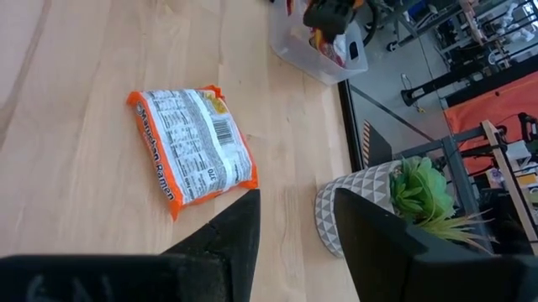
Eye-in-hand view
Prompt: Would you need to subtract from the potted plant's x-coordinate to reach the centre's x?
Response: Yes.

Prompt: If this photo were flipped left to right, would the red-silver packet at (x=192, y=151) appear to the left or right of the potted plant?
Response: Right.

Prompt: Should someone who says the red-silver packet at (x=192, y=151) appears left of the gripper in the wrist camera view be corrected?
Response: No.

